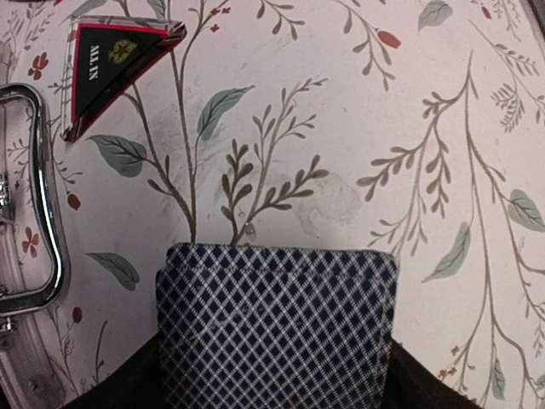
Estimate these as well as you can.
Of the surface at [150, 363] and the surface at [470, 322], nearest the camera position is the surface at [150, 363].
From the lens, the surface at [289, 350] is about 7 cm away.
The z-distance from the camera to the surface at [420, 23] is 10 cm.
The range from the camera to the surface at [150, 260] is 10 cm.
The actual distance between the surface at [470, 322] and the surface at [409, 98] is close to 9 cm.
